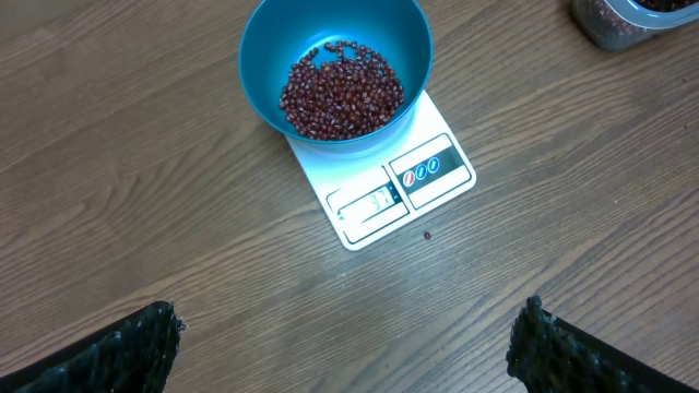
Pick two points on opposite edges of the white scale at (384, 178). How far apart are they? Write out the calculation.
Physical size ≈ 15.3 cm
Edges: (317, 197), (449, 128)
Apparent size = √((449 − 317)² + (197 − 128)²) = 149 px
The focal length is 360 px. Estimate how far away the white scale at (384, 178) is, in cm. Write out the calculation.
Depth = focal length × physical size / apparent size = 360 × 15.3 / 149 = 37.0 cm
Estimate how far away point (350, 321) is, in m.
0.356
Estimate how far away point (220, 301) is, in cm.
36.9
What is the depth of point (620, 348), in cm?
33.2
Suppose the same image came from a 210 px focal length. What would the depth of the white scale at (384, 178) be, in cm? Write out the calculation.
Depth = focal length × physical size / apparent size = 210 × 15.3 / 149 = 21.6 cm
